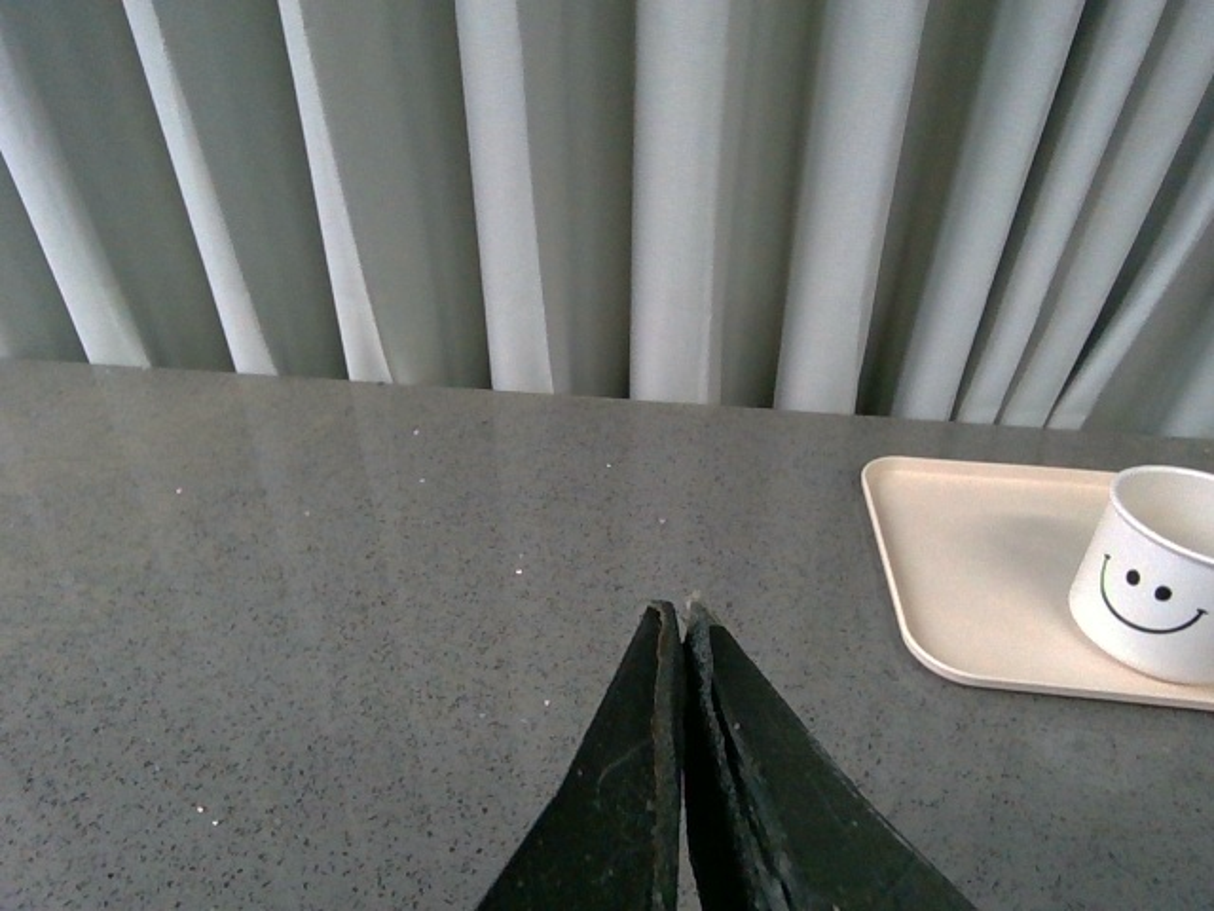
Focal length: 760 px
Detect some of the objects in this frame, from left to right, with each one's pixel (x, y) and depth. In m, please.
- gray curtain: [938, 209], 0.591 m
- beige tray: [981, 560], 0.495 m
- white smiley face cup: [1142, 589], 0.389 m

